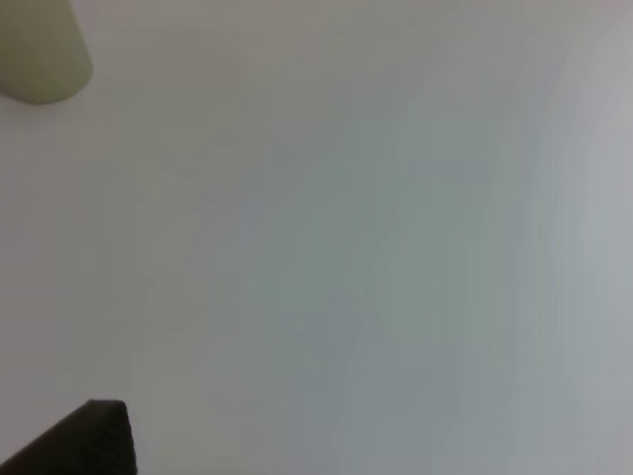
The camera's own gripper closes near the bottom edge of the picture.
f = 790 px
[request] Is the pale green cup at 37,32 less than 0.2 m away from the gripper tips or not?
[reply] No
